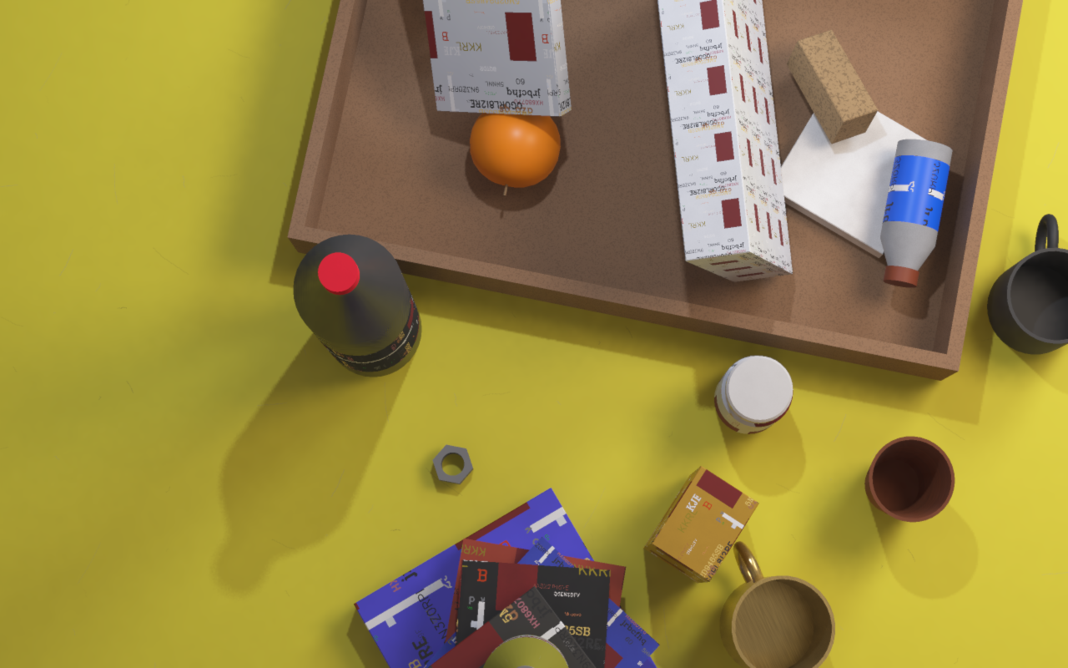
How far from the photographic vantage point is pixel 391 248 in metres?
1.69

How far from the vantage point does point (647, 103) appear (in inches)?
70.09

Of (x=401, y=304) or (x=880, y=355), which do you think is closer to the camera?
(x=401, y=304)

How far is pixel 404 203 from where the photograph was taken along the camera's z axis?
5.802 feet

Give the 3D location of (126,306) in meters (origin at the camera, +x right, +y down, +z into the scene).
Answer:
(-0.374, -0.026, 1.760)

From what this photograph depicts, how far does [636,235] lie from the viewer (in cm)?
176.3

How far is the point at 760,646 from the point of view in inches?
67.36

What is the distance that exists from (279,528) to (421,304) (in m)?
0.24

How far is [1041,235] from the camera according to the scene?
5.698 ft

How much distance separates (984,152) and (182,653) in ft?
2.76

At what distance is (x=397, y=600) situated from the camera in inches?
66.37

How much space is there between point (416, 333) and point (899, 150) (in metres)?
0.46

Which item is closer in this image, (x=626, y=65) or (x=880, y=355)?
(x=880, y=355)

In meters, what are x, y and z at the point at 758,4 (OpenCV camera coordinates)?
(0.203, -0.298, 1.736)

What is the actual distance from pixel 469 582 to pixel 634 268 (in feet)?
1.09

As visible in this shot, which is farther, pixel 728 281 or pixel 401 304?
pixel 728 281

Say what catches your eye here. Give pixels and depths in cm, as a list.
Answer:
- nut (446, 452): 172.3 cm

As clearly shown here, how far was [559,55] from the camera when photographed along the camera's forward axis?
5.437 ft
